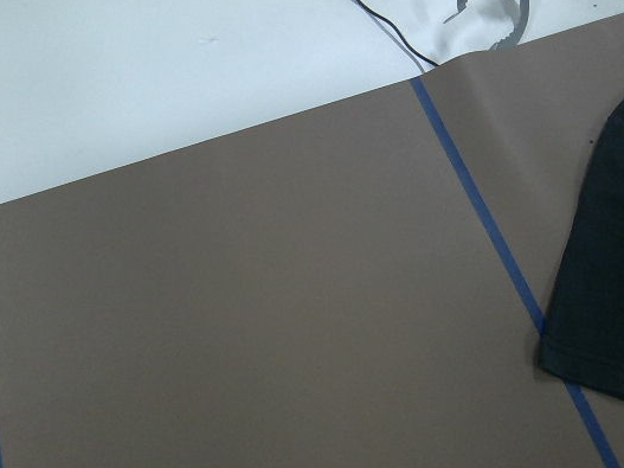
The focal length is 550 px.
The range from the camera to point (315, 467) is 38 cm.
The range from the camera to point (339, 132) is 48 cm.
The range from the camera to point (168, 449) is 39 cm.
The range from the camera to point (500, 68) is 51 cm.
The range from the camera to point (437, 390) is 40 cm.
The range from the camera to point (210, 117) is 62 cm.
